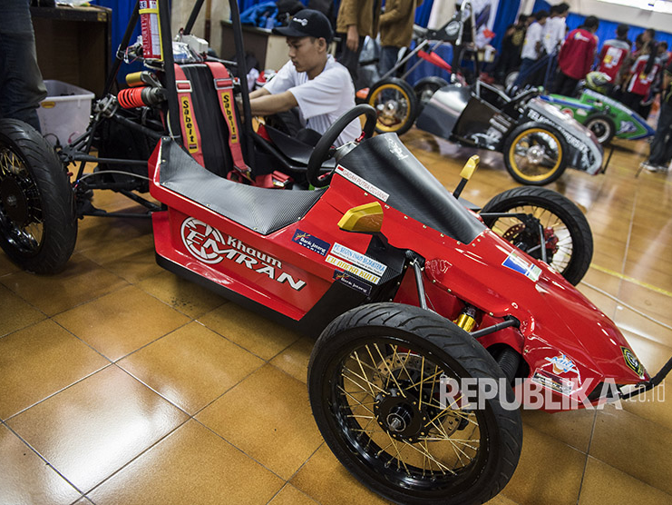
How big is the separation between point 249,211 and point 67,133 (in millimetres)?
2227

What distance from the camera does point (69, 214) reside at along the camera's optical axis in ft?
7.38

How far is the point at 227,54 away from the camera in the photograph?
6.61m

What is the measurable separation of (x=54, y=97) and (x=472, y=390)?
3276 millimetres

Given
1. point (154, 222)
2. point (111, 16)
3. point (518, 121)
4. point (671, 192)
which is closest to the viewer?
point (154, 222)

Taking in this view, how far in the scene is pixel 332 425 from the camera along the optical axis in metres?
1.65

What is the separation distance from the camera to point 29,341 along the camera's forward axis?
2.07 meters

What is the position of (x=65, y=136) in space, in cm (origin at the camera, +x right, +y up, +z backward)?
(-191, 82, -358)

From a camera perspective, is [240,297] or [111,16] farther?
[111,16]

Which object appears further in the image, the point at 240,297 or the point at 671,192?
the point at 671,192

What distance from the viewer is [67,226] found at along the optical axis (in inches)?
88.6

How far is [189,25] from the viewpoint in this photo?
2837 millimetres

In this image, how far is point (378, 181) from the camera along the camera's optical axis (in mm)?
2000

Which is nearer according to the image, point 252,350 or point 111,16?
point 252,350

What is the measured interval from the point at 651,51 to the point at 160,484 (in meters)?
11.3

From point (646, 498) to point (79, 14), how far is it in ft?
14.9

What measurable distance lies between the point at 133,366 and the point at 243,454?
63 cm

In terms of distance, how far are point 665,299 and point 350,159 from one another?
2.84 m

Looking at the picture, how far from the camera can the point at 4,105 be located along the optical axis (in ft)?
8.70

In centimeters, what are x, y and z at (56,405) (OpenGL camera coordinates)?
(-99, -54, -180)

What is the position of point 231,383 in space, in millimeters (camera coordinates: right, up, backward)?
(-424, -534, -2043)

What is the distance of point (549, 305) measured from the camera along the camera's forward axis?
6.24 feet

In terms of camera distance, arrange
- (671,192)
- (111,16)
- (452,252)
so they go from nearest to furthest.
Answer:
(452,252), (111,16), (671,192)
